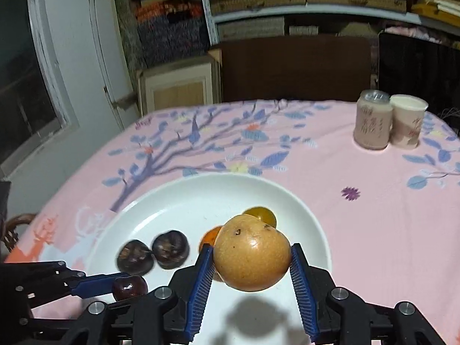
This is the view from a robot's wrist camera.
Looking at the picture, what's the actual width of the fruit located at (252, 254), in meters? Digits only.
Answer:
0.037
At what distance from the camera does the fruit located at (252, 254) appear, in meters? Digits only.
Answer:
0.103
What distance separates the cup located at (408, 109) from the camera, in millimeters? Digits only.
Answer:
299
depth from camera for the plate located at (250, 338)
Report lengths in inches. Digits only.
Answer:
6.5
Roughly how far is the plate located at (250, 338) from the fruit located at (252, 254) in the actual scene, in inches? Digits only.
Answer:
4.4
